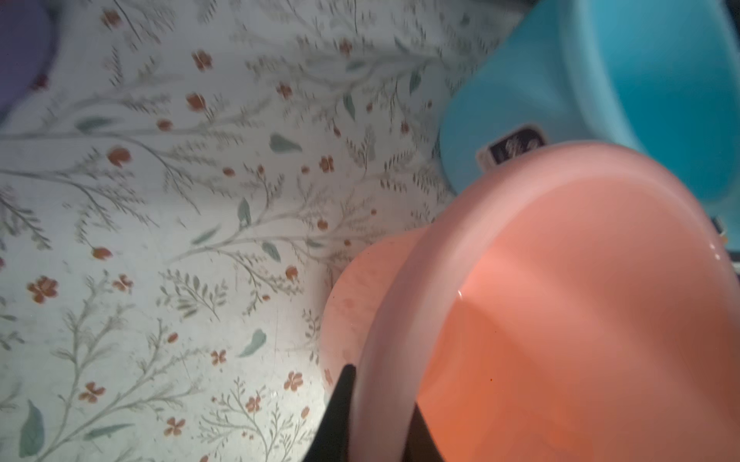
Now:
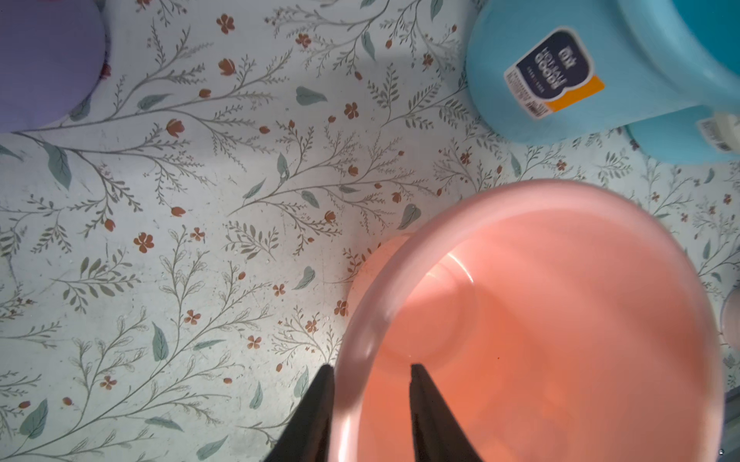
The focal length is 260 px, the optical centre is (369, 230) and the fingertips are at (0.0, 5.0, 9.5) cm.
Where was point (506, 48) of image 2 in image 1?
[479, 131]
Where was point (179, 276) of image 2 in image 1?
[85, 336]
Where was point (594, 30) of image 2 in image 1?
[558, 128]
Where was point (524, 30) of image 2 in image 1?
[497, 118]
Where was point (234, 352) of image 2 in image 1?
[143, 441]
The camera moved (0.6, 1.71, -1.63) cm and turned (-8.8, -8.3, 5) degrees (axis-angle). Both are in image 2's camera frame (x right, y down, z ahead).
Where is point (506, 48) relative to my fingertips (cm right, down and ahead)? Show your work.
In image 1: (479, 131)
Lens distortion: small
Without the rotation = (479, 131) rotated by (8.8, 8.3, -5) degrees = (525, 59)
Disparity in x = 525 - 506 = 19 px
Pixels from centre = 525 - 369 = 156 px
Depth = (focal length × move right - pixels from centre × move ahead) / disparity = (260 × 0.6 - 156 × (-1.63)) / 19 = (156 - (-254.28)) / 19 = 410.28 / 19 = 21.6 cm
Right of the camera ≈ 11.4 cm
Down from the camera ≈ -14.2 cm
Offset = (right, down, depth) - fingertips = (11.4, -14.2, 21.6) - (0.0, 5.0, 9.5) = (11.4, -19.2, 12.1) cm
If I closed now, would that point be between the fingertips? no
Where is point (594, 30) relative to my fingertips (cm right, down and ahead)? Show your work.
In image 1: (558, 128)
Lens distortion: small
Without the rotation = (558, 128) rotated by (8.8, 8.3, -5) degrees = (630, 38)
Disparity in x = 630 - 594 = 36 px
Pixels from centre = 630 - 369 = 261 px
Depth = (focal length × move right - pixels from centre × move ahead) / disparity = (260 × 0.6 - 261 × (-1.63)) / 36 = (156 - (-425.43)) / 36 = 581.43 / 36 = 16.2 cm
Right of the camera ≈ 14.1 cm
Down from the camera ≈ -11.8 cm
Offset = (right, down, depth) - fingertips = (14.1, -11.8, 16.2) - (0.0, 5.0, 9.5) = (14.1, -16.8, 6.7) cm
If I closed now, would that point be between the fingertips? no
